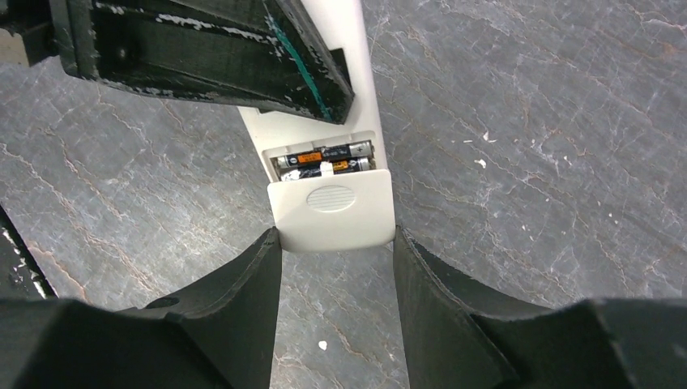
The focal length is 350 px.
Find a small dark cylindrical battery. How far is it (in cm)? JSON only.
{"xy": [354, 150], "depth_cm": 13.8}
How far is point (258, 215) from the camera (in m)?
0.295
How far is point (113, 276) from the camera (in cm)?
28.5
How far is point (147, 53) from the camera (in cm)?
10.8
